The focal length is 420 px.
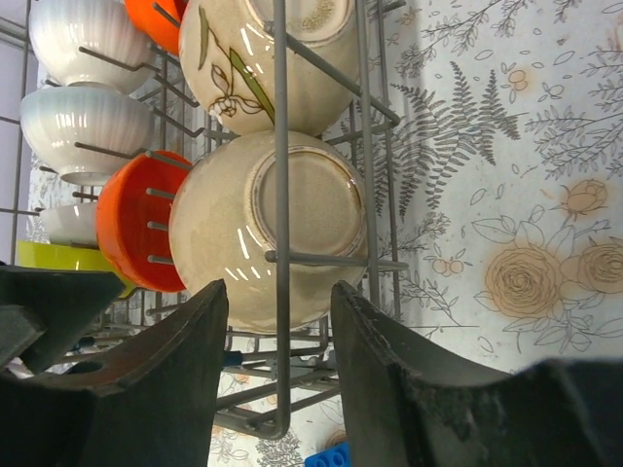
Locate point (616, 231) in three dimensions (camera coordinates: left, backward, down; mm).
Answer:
(-160, -232, -1)

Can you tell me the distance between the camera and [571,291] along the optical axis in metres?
0.240

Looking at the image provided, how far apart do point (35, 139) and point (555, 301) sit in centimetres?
40.7

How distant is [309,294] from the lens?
193 mm

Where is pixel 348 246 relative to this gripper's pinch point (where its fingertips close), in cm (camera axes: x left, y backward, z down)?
(-2.9, -5.0, -1.4)

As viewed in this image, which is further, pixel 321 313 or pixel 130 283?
pixel 130 283

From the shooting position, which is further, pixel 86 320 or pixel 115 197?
pixel 115 197

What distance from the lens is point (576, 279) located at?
23.9 cm

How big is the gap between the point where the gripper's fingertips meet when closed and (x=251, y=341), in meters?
0.218

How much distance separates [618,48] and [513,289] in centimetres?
14.2

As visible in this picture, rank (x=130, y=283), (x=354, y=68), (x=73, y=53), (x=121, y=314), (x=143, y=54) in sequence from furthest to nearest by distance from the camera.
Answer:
(x=121, y=314), (x=143, y=54), (x=73, y=53), (x=130, y=283), (x=354, y=68)

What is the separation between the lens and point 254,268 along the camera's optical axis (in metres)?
0.187

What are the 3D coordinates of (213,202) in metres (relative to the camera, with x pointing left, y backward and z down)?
(0.046, -0.194, -0.014)

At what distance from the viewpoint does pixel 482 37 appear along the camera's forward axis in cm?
28.1

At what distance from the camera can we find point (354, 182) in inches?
8.22

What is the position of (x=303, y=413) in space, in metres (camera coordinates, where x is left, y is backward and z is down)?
(0.007, -0.327, 0.141)

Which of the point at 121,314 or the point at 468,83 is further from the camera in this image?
the point at 121,314

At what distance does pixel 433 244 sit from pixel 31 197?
26.32 inches

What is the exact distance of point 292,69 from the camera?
0.692ft

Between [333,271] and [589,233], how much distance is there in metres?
0.148

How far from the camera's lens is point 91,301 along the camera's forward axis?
0.698ft

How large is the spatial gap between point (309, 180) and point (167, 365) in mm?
132

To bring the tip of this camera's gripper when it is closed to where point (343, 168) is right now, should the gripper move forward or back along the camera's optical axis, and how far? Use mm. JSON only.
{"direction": "forward", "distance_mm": 58}

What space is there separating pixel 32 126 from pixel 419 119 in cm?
31.6

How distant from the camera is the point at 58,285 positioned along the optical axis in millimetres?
212

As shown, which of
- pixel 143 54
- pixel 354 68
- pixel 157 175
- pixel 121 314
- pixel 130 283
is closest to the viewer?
pixel 354 68

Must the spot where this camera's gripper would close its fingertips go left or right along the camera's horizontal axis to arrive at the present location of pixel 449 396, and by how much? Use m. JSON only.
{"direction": "right", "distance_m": 0.026}
